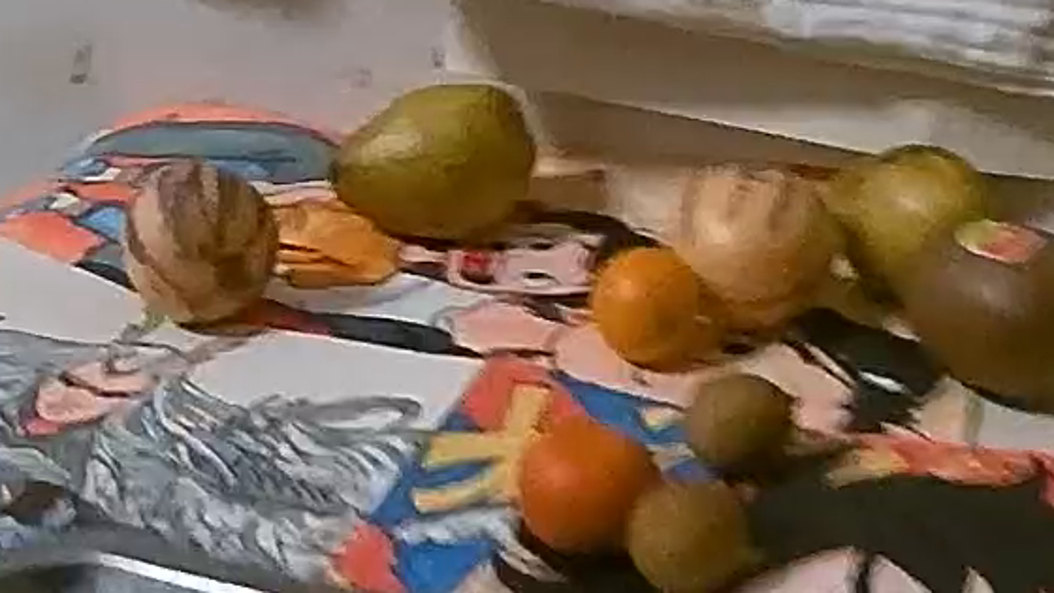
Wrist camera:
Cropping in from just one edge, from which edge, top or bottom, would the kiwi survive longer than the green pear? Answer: Top
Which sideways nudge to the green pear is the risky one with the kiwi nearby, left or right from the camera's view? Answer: Right
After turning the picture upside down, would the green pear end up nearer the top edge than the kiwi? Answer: No
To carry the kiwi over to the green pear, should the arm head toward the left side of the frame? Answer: Yes
